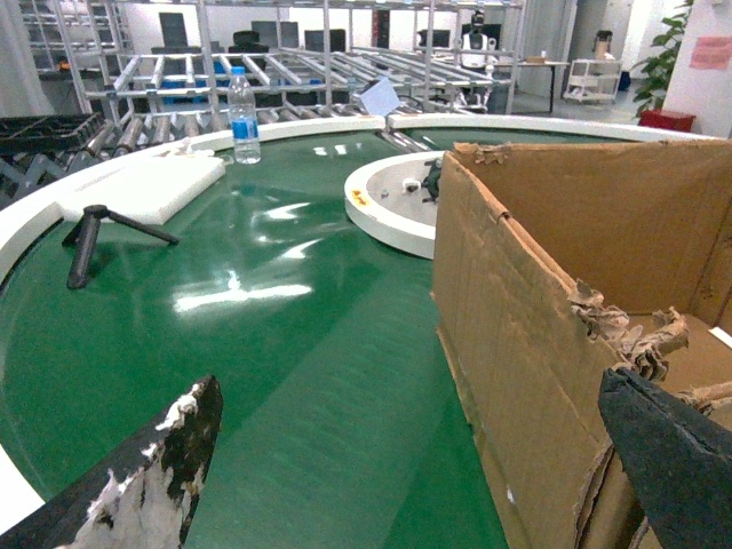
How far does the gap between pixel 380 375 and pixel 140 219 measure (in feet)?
1.845

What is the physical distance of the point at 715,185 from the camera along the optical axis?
1.526ft

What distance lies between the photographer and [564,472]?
0.684 feet

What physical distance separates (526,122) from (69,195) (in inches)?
51.96

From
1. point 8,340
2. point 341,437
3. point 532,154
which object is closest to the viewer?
point 341,437

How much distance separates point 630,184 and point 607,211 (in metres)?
0.032

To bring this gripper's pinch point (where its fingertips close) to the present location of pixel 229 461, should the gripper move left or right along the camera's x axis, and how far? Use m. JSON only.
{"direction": "left", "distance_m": 0.125}

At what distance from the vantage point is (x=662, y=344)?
0.519 ft

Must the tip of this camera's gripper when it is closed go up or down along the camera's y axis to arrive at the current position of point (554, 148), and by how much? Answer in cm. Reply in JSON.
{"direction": "up", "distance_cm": 15.1}

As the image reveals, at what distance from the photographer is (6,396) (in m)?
0.429

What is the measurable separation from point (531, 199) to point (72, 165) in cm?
132.0

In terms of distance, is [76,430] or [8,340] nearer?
[76,430]

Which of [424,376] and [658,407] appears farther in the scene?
[424,376]

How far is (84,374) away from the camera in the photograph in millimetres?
456

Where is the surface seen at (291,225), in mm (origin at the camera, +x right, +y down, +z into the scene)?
(-148, -102, 794)

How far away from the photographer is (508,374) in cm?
27.4

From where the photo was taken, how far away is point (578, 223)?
46.8 centimetres

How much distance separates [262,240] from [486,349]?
0.512 m

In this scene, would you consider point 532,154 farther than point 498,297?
Yes

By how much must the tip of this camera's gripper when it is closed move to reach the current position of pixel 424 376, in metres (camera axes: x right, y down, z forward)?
(0.037, 0.066, 0.347)

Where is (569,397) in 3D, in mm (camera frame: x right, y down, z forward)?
(84, 49, 201)

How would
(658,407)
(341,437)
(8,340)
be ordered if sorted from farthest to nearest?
(8,340) > (341,437) > (658,407)

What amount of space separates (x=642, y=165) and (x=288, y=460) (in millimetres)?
423

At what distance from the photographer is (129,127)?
1623 mm

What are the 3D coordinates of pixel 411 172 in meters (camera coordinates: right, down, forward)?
(0.077, -0.258, 1.051)

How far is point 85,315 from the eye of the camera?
1.803 feet

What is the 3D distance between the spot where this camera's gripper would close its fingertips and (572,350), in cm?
12.0
